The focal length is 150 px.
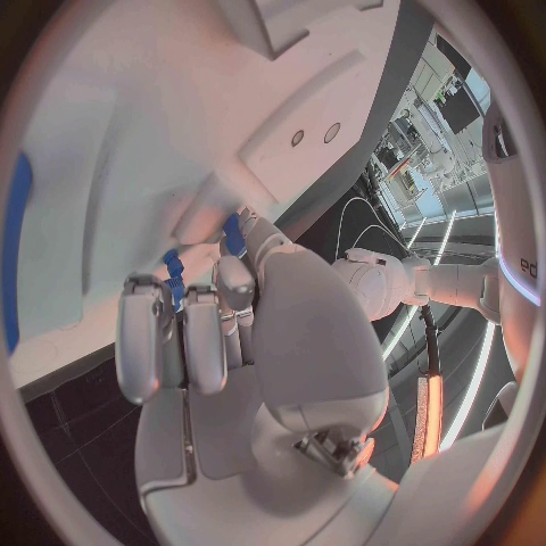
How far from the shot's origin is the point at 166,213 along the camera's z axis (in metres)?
0.08

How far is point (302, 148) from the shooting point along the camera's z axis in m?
0.11

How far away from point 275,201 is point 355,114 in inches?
4.87

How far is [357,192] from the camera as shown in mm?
572

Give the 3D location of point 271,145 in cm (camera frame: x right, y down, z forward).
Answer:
(0.3, -6.8, 9.0)

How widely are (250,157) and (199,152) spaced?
0.111 feet

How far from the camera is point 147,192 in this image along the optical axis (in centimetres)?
6.0

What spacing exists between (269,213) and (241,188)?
0.08m

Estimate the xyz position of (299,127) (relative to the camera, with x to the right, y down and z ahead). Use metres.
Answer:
(0.023, -0.082, 0.089)

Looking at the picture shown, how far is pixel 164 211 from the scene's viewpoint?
0.259 feet

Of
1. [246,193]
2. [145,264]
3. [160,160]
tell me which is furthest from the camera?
[246,193]

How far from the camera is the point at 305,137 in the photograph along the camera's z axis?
0.334 feet

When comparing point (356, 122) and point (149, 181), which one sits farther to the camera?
point (356, 122)

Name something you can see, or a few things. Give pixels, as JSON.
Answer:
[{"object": "board", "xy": [113, 137]}]

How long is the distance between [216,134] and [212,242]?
8.6 centimetres

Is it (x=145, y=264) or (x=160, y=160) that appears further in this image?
(x=145, y=264)

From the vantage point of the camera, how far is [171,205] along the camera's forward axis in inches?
3.15

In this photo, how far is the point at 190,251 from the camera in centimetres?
13.8
